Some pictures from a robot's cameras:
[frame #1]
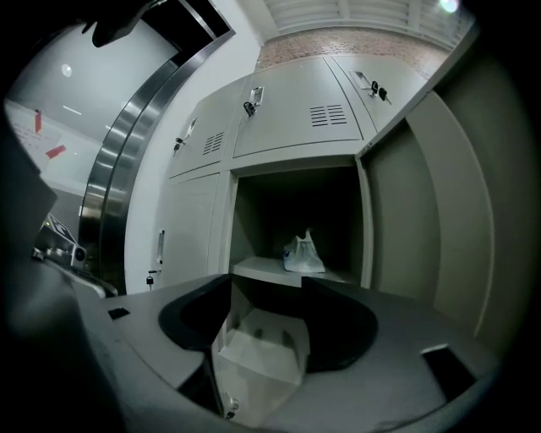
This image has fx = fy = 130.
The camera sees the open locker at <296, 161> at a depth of 216 millimeters.
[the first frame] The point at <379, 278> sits 128 millimeters from the camera.
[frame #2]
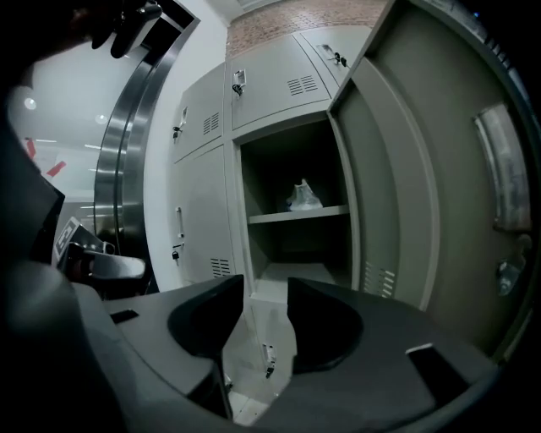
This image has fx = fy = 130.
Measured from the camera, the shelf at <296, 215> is 305 millimeters away.
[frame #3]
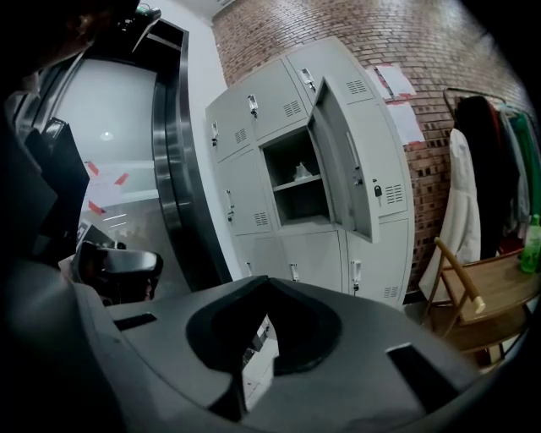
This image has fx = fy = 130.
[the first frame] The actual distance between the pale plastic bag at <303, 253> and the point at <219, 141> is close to 350 millimeters.
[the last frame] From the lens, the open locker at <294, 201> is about 960 millimeters away.
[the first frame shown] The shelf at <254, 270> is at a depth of 258 millimeters.
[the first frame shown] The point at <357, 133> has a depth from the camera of 175 millimeters.
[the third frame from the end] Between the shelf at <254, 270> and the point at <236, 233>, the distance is 114 millimeters.
